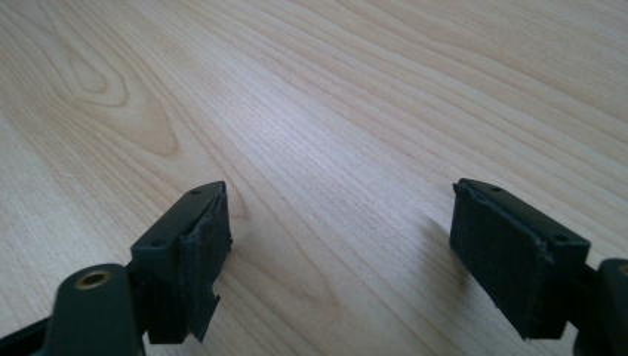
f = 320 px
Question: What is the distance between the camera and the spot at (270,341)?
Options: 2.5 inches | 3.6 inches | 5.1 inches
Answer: 3.6 inches

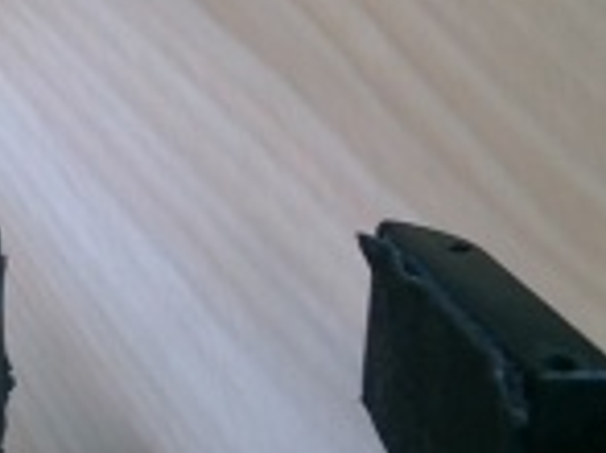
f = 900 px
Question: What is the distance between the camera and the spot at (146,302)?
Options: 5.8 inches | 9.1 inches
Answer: 5.8 inches

